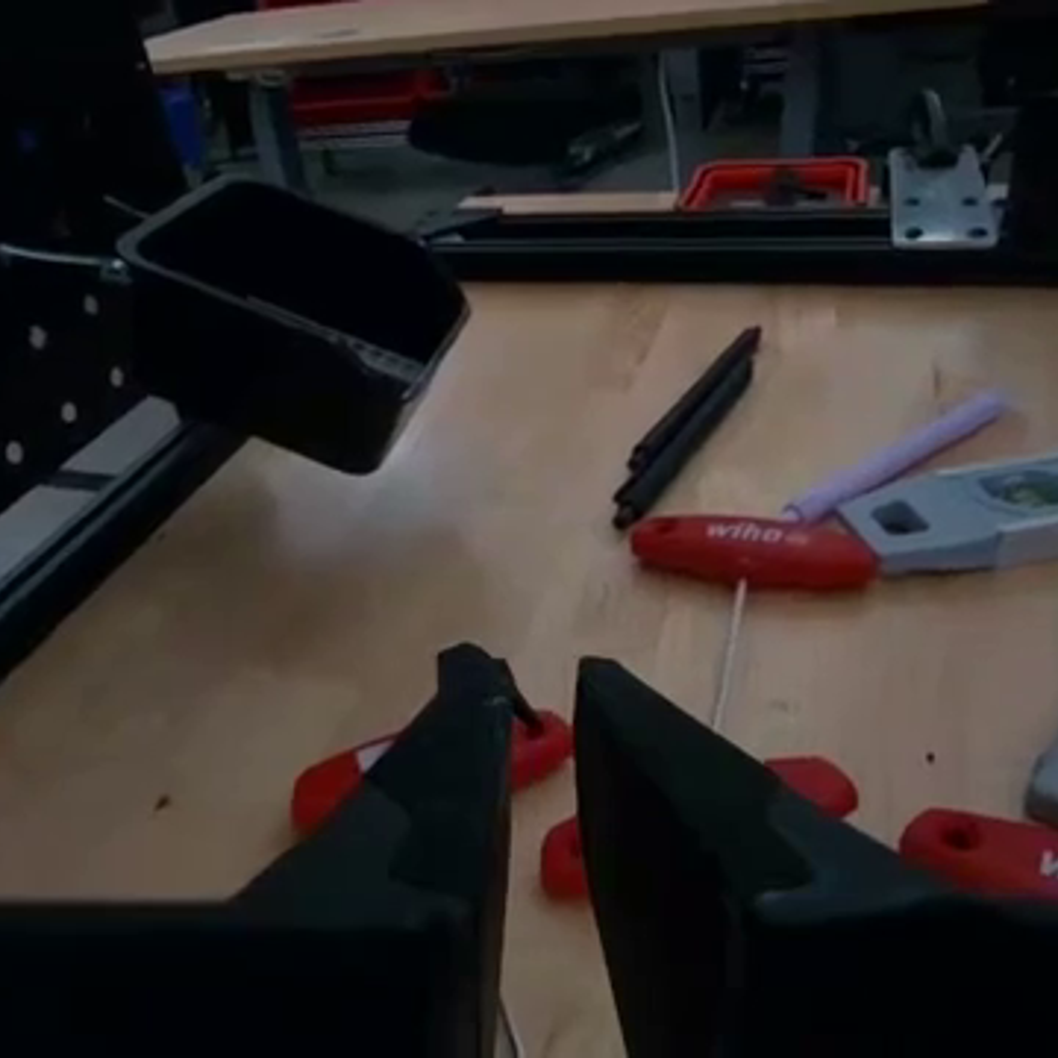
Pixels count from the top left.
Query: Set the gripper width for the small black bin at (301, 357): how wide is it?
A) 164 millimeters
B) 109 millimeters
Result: B
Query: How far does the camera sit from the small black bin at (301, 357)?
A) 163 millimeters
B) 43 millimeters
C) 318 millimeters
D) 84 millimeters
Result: C
